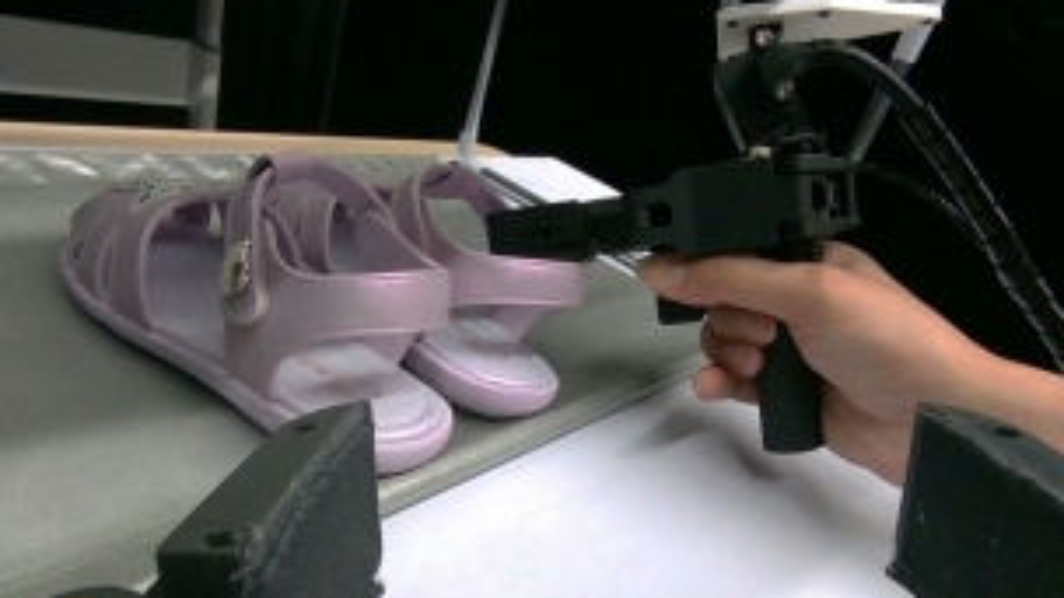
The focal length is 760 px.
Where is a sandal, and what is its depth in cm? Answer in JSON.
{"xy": [281, 302], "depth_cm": 21.1}
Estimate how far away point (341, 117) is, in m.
1.799
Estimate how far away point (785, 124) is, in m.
0.269
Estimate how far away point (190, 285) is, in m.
0.282
